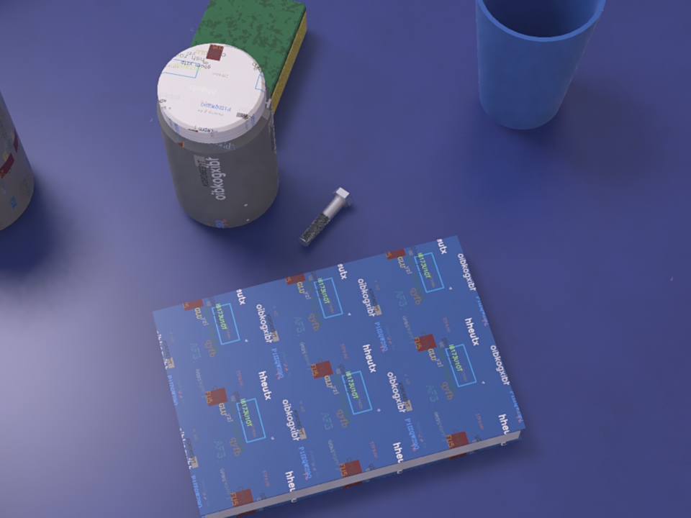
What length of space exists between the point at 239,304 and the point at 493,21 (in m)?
0.228

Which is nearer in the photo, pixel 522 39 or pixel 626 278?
pixel 522 39

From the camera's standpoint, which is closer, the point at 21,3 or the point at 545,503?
the point at 545,503

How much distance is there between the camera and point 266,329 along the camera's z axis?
2.727ft

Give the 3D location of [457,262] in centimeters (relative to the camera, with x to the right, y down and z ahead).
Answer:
(6.9, 0.2, 85.1)

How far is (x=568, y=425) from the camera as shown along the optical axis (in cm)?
82.4

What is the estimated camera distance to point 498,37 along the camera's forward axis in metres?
0.826

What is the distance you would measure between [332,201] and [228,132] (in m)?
0.119

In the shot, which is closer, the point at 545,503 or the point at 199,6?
the point at 545,503

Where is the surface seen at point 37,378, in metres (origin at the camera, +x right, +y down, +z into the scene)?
(-0.188, 0.073, 0.840)

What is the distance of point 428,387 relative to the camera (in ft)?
2.670

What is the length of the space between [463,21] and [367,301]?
23.6 centimetres

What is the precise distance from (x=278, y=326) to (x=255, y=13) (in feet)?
0.750

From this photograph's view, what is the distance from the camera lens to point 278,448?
79.7 centimetres

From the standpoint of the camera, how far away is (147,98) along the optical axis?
3.059ft

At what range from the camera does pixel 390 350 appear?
0.825m

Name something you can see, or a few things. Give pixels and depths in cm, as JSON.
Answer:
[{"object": "cup", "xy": [528, 63], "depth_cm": 83.7}, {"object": "bolt", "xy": [326, 215], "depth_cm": 87.9}]

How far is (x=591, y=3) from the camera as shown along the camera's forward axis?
0.850 metres
